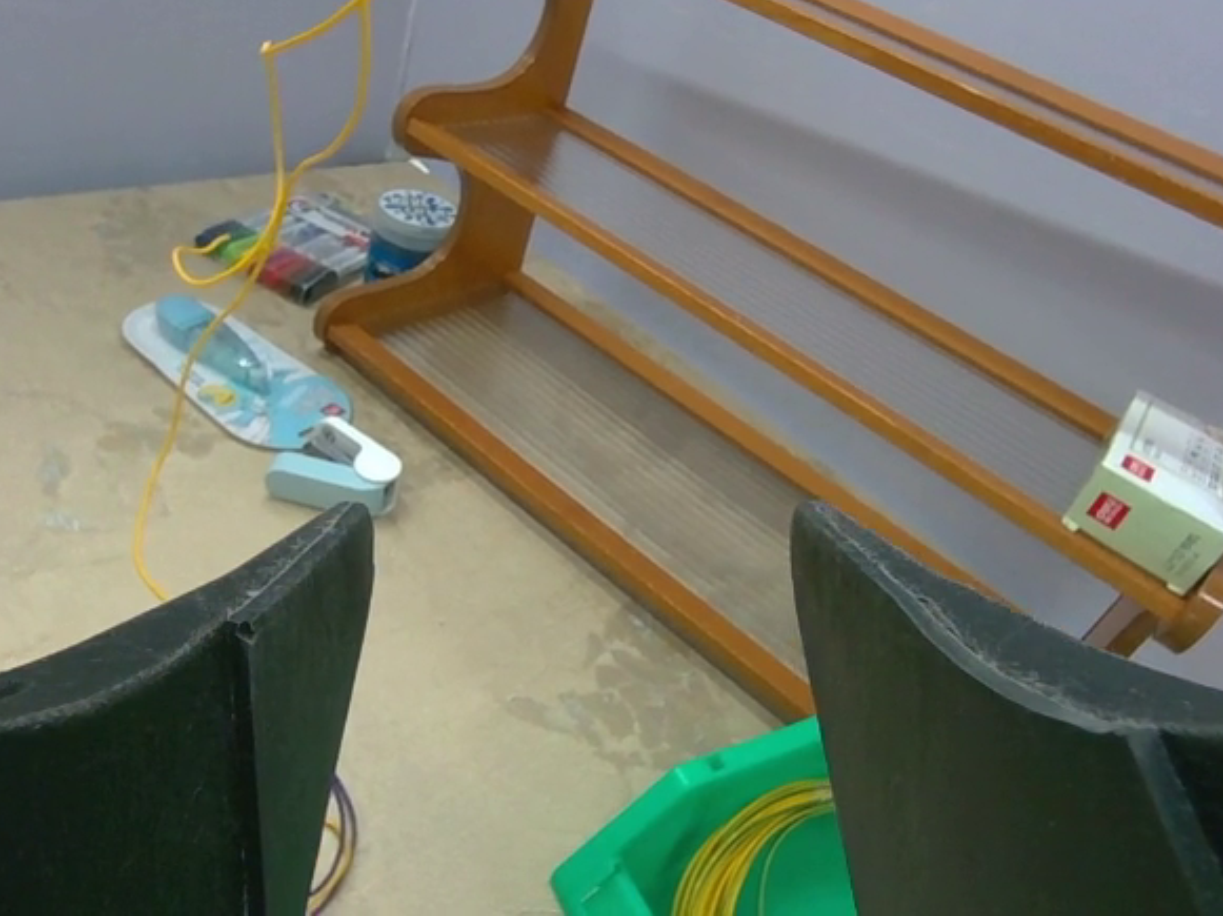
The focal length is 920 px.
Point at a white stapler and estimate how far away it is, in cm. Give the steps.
Position in the image: (346, 468)
Edge pixels: (284, 452), (396, 478)
Size in pixels = √((396 − 284)² + (478 − 452)²) = 115 px
Real size ≈ 6.2 cm
Distance = focal length × real size / size in pixels = 920 × 6.2 / 115 = 49.6 cm
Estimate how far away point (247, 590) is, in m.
0.102
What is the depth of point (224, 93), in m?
0.776
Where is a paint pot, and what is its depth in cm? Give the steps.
Position in the image: (413, 211)
Edge pixels: (372, 232), (446, 238)
Size in pixels = √((446 − 372)² + (238 − 232)²) = 74 px
Real size ≈ 5.3 cm
Distance = focal length × real size / size in pixels = 920 × 5.3 / 74 = 65.9 cm
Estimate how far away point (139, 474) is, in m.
0.482
